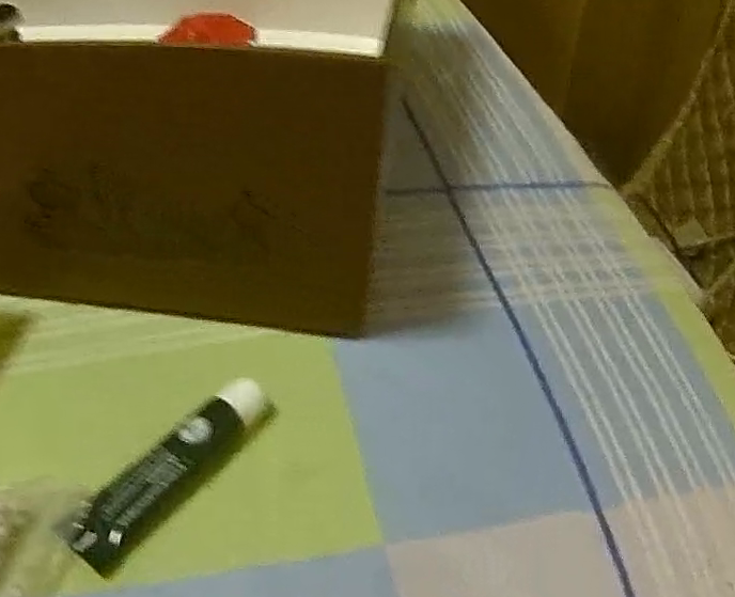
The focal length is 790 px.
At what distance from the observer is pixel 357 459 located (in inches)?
10.20

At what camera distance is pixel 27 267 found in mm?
290

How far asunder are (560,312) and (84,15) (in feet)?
1.134

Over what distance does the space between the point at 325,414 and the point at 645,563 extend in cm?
11.9

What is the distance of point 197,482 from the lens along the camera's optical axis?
24.7cm

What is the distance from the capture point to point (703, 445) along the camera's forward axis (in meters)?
0.274

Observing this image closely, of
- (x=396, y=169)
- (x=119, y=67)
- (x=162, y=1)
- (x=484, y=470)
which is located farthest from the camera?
(x=162, y=1)

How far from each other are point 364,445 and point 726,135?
706mm

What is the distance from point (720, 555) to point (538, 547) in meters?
0.066

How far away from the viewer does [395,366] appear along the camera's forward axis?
289mm

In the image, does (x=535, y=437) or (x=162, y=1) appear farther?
(x=162, y=1)

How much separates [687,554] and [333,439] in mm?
126

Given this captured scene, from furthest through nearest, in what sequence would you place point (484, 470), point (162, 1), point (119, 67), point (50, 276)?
point (162, 1)
point (50, 276)
point (484, 470)
point (119, 67)

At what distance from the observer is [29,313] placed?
0.298 meters

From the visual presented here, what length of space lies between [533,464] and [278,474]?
8.6 centimetres

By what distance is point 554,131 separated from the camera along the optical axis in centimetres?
41.6

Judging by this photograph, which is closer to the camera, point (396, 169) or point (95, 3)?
point (396, 169)

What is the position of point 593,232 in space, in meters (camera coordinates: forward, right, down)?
(0.358, 0.104, -0.033)

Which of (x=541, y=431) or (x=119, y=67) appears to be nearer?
(x=119, y=67)

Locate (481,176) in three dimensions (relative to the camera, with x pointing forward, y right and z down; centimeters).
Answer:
(37.9, 5.5, -5.9)

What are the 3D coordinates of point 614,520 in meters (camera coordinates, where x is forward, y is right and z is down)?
(0.248, 0.083, 0.070)

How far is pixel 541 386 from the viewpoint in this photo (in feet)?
0.945

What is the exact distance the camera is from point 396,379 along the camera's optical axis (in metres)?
0.285
